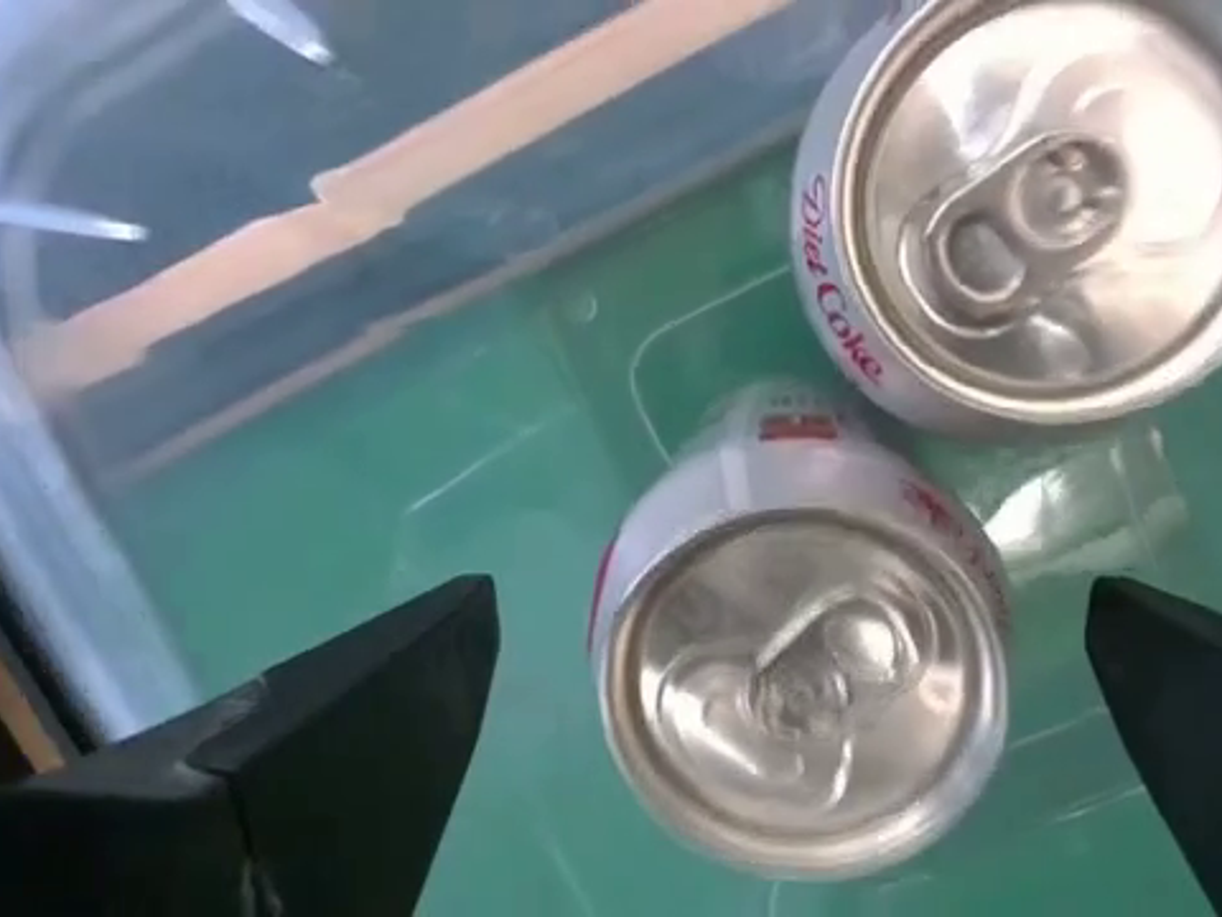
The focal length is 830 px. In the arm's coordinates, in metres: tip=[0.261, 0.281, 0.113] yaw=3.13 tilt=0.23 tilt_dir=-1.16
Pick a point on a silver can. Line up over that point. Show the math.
Silver can: at (1057, 166)
Spot straight below the gripper: (798, 610)
Error right in the image ≈ 0.027 m
Error up in the image ≈ 0.053 m
Image right, in the arm's axes = (cos(yaw), sin(yaw)) = (cos(3.13), sin(3.13)) = (-1.000, 0.012)
Image up, in the arm's axes = (-sin(yaw), cos(yaw)) = (-0.012, -1.000)
Move = error right × image right + error up × image up = 0.027 × (-1.000, 0.012) + 0.053 × (-0.012, -1.000) = (-0.028, -0.053) m
Goal = tip + move = (0.261, 0.281) + (-0.028, -0.053) = (0.233, 0.228) m
Length of the move = √((-0.028)² + (-0.053)²) = 0.060 m
Already lined up (within 0.02 m)? 0.060 ≥ 0.02, so no
